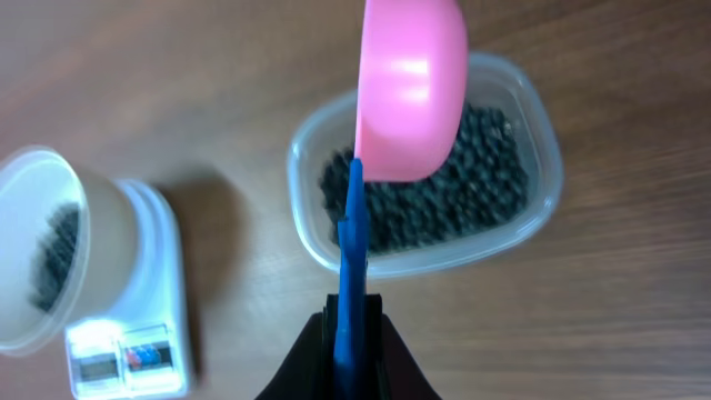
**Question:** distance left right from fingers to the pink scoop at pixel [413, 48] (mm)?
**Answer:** right: 20 mm

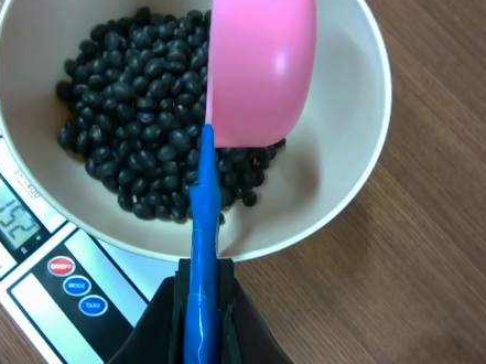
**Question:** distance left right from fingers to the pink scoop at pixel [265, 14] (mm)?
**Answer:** right: 18 mm

